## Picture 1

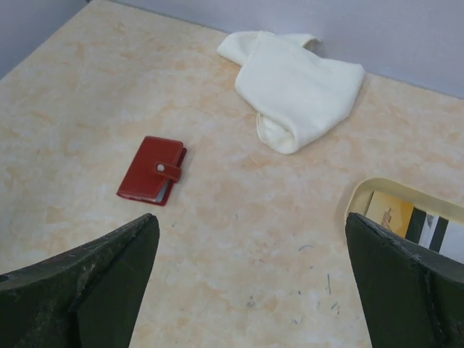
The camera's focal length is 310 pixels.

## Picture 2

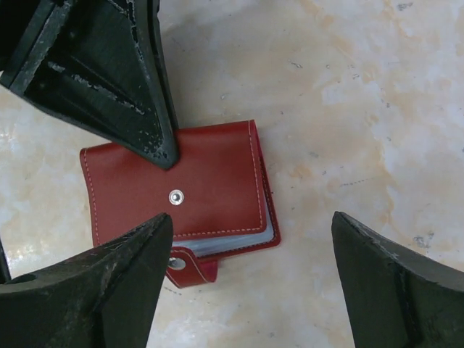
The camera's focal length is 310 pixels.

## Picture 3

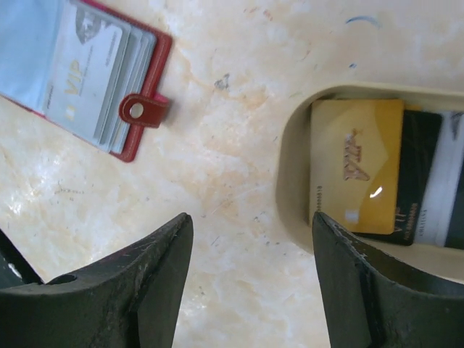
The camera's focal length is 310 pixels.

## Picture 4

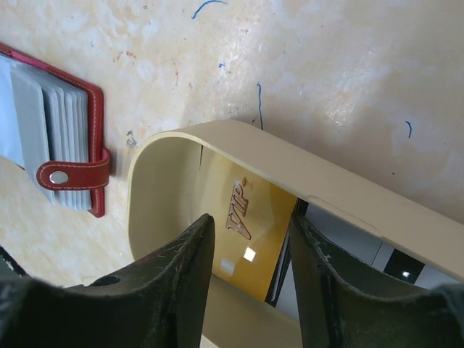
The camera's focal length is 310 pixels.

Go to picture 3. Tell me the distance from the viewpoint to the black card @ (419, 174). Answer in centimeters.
About 18.7 centimeters.
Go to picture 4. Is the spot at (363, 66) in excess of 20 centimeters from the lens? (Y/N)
N.
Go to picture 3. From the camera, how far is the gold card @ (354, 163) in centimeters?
About 19.5 centimeters.
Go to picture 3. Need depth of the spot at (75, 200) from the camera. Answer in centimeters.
About 29.1 centimeters.
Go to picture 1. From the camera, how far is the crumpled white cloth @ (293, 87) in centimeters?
About 51.5 centimeters.
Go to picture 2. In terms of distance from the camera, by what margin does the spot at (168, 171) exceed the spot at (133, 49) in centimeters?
About 4.1 centimeters.
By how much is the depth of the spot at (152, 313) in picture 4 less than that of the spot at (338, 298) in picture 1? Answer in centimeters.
31.2 centimeters.
